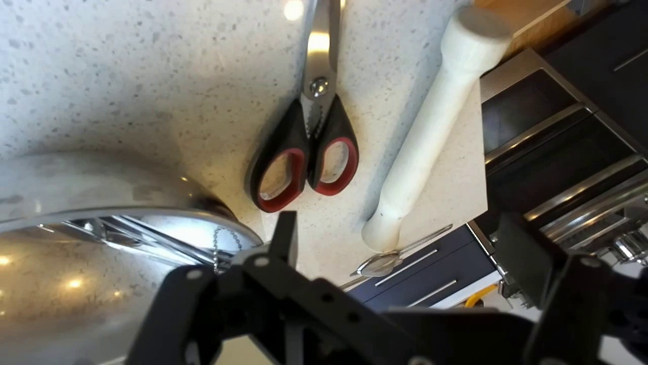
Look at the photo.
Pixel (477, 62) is 4 centimeters above the countertop.
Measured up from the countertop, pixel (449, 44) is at 2 centimeters.
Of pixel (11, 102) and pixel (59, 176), pixel (11, 102) is lower.
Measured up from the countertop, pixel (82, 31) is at 0 centimeters.
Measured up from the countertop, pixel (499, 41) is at 4 centimeters.
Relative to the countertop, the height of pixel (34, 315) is 5 centimeters.
